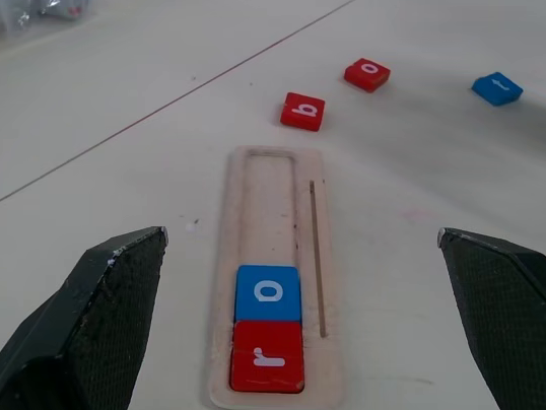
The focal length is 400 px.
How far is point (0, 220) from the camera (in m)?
0.208
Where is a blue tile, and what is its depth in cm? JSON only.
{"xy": [496, 87], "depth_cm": 32.7}
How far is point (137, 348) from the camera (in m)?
0.080
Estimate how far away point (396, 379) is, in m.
0.168
